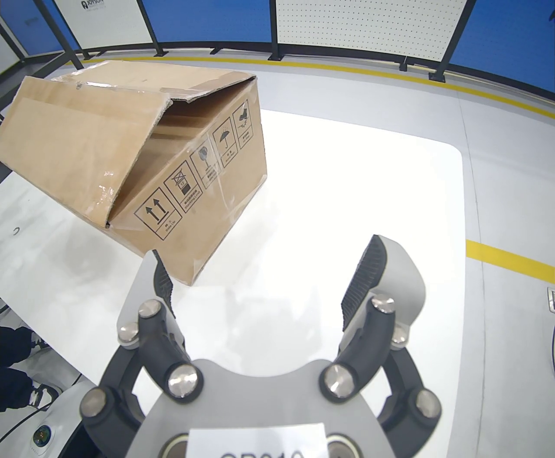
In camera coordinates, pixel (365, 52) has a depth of 1846 mm.
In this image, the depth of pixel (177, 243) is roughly 238 mm.
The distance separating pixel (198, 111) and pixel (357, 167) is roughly 283 mm.
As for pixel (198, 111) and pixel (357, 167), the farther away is pixel (357, 167).
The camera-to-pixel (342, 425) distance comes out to 50 mm.
